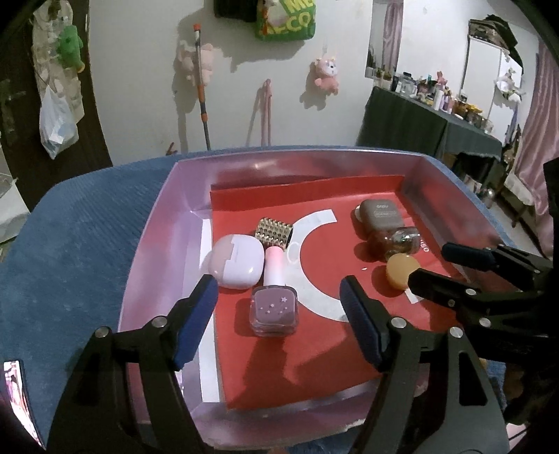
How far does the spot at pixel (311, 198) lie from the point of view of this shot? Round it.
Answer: Maybe 0.25 meters.
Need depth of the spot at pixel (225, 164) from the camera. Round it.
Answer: The camera is 0.21 meters from the spot at pixel (225, 164).
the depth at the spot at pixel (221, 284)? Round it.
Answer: About 0.17 meters.
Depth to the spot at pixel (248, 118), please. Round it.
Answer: The camera is 1.21 meters from the spot at pixel (248, 118).
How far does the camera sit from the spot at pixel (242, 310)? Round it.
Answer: Approximately 0.16 meters.
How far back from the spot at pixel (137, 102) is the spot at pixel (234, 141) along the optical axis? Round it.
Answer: Around 0.38 meters deeper.
